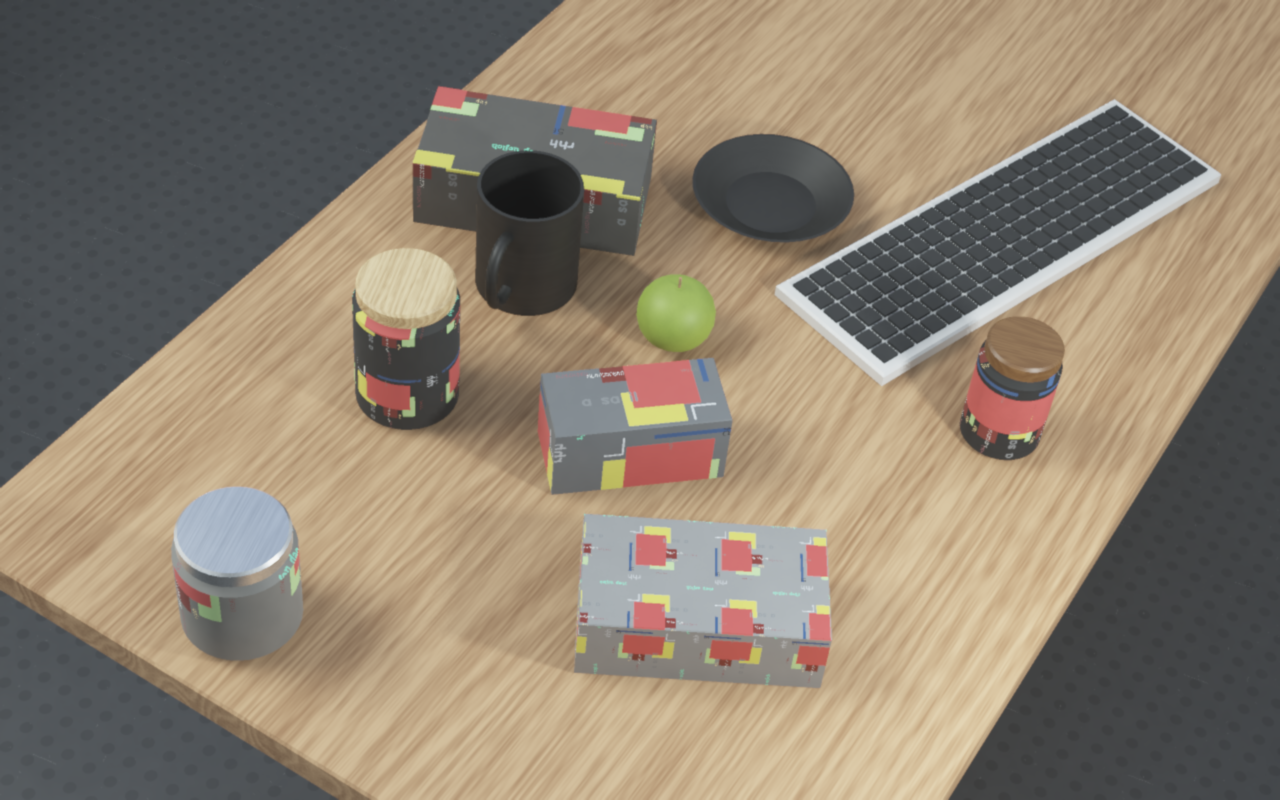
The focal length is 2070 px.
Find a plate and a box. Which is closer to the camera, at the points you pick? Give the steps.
Plate: at (773, 188), depth ≈ 184.2 cm
Box: at (633, 425), depth ≈ 155.1 cm
Depths: 155.1 < 184.2
Closer: box
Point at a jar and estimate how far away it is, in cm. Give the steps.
Pixel: (1012, 388)
Edges: (993, 458), (1033, 318)
Size in the image = √((1033 − 993)² + (458 − 318)²) = 146 px
Real size ≈ 11.7 cm
Depth = focal length × real size / size in the image = 2070 × 11.7 / 146 = 165.9 cm
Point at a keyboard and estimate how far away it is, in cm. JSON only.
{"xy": [994, 240], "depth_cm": 179.7}
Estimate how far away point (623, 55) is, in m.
1.96
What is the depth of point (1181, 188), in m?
1.87
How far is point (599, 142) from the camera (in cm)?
176.9
